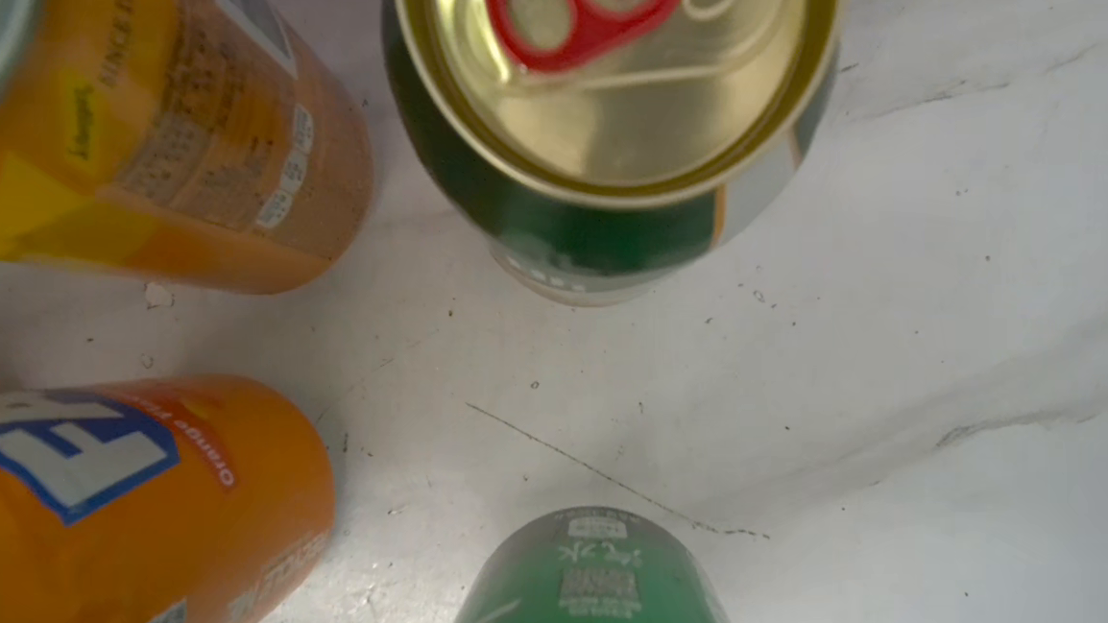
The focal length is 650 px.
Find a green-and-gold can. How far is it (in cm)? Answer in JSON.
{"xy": [614, 26], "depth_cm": 7.9}
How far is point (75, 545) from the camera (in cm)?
9.6
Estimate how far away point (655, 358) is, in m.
0.20
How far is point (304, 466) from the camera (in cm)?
17.1
